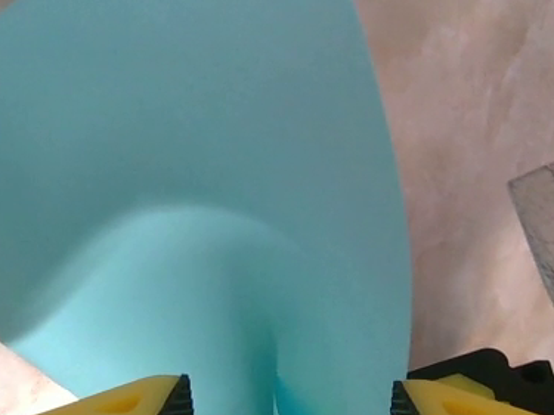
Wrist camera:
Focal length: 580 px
Taking 0.06 m as the threshold, is the point at [50, 414] beyond it from the camera? Format: JSON
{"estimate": true}
Taking 0.3 m as the threshold, is the point at [284, 74] beyond it from the camera? Format: JSON
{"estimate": false}
Taking 0.06 m as the threshold, is the point at [43, 377] beyond it from the camera? Format: JSON
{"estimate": true}
Taking 0.35 m as the threshold, is the point at [396, 256] beyond it from the camera? Format: JSON
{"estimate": false}
Taking 0.33 m as the threshold, is the point at [486, 228] beyond it from the camera? Format: JSON
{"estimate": false}
Taking 0.1 m as the threshold, is the point at [380, 198] beyond it from the camera? Format: JSON
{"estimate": true}
Let me know the depth of the point at [160, 294]. Measure in m. Format: JSON
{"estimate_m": 0.129}
